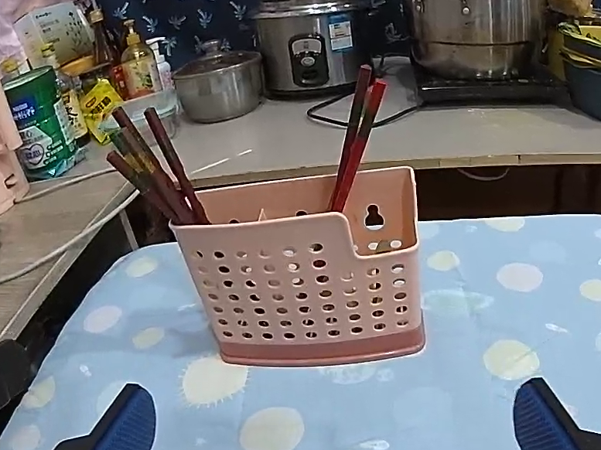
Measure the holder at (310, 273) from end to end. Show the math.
Physical size ≈ 17.9 cm
Opposite edges: (194, 285), (418, 259)
Apparent size = √((418 - 194)² + (285 - 259)²) = 226 px
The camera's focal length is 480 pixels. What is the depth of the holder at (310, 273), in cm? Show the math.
Depth = focal length · physical size / apparent size = 480 · 17.9 / 226 = 38.0 cm
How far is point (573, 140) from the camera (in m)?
0.660
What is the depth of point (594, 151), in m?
0.627
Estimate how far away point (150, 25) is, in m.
1.135
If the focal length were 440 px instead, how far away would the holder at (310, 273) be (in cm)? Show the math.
Depth = focal length · physical size / apparent size = 440 · 17.9 / 226 = 34.8 cm
